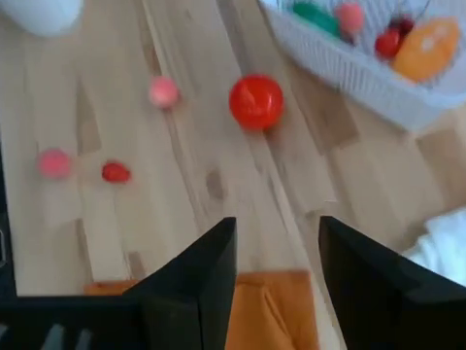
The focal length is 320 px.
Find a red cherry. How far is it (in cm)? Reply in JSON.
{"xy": [116, 173], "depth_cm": 33.5}
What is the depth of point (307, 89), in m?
0.33
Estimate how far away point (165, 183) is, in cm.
33.8
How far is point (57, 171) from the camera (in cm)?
35.3
